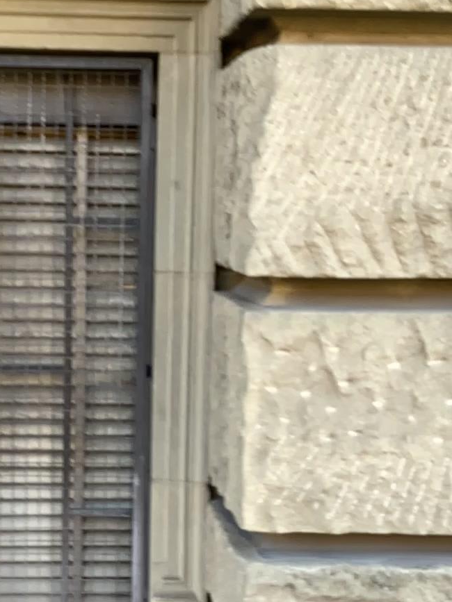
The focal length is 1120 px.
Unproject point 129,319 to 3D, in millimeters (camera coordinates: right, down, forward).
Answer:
(-237, 47, 2735)

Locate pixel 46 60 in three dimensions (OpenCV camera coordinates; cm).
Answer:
(-42, -57, 261)

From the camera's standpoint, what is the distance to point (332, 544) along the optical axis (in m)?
2.25

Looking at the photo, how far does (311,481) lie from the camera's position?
2.21 meters

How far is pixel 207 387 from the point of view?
103 inches

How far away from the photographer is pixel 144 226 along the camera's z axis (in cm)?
270

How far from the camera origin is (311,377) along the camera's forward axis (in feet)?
7.22

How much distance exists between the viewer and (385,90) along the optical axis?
216cm

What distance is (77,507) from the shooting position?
9.14 feet

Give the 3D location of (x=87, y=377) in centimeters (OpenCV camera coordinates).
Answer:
(-34, 19, 275)

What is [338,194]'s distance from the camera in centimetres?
217

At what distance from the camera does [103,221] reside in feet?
8.89
